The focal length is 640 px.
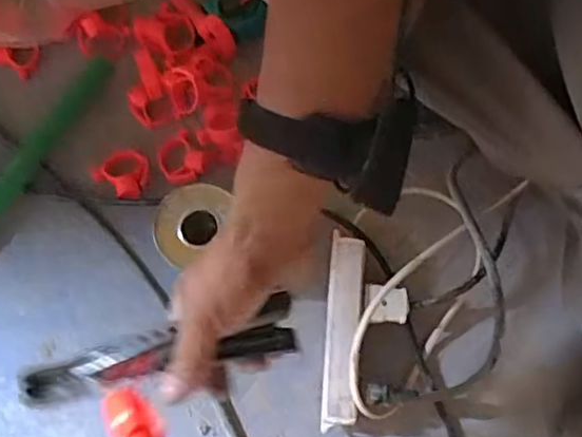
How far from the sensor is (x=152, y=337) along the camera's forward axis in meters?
0.404

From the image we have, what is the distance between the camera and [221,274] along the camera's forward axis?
378 mm

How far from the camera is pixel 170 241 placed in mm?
567

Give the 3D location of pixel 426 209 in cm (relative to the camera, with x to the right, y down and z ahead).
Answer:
(13.7, -0.9, 65.1)

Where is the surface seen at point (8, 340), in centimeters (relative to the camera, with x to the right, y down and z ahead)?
(-28.5, 12.3, 64.6)

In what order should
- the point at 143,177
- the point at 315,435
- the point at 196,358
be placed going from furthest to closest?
the point at 143,177 > the point at 315,435 > the point at 196,358

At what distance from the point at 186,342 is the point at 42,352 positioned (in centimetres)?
33.8

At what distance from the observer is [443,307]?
628 mm

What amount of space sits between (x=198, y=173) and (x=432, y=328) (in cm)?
29.0

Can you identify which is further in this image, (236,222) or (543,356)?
(543,356)

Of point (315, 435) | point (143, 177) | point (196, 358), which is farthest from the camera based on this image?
point (143, 177)

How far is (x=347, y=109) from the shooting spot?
369 millimetres

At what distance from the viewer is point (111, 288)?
668 millimetres

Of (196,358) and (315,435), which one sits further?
(315,435)

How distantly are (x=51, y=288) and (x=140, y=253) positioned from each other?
97 mm

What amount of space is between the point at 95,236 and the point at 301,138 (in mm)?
376

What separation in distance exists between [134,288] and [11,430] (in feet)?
0.580

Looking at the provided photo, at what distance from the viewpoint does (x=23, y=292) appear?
654 mm

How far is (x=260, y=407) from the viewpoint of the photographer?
61.8 cm

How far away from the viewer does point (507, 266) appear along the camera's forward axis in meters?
0.674

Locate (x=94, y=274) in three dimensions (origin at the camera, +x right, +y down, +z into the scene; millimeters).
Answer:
(-205, 59, 667)

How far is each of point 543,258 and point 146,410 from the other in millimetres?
427

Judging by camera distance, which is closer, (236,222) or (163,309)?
(236,222)
